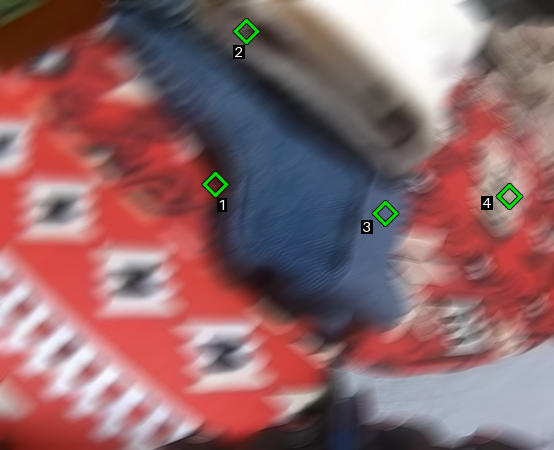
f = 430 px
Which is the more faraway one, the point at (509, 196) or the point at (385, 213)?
The point at (509, 196).
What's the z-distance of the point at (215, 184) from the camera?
19.3 cm.
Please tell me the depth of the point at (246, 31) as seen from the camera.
19.7 cm.
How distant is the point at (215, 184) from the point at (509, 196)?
26.4 cm.
